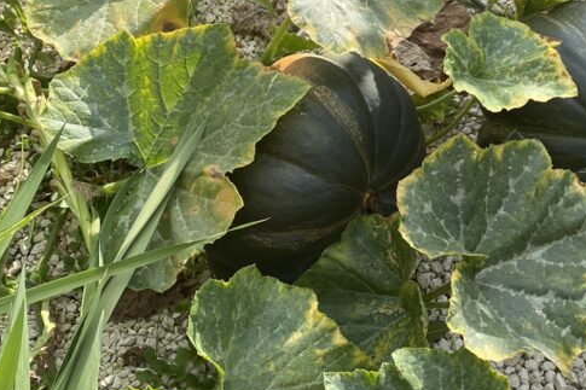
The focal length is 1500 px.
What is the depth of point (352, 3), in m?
1.484
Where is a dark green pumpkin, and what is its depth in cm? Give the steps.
Location: (323, 166)
Edge pixels: (228, 274), (389, 76)
Size in the image = √((389 - 228)² + (274 - 76)²) = 255 px
Actual size ≈ 26.1 cm
Distance = focal length · actual size / size in the image = 1500 · 26.1 / 255 = 153.5 cm
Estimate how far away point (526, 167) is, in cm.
144.0
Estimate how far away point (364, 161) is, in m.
1.538
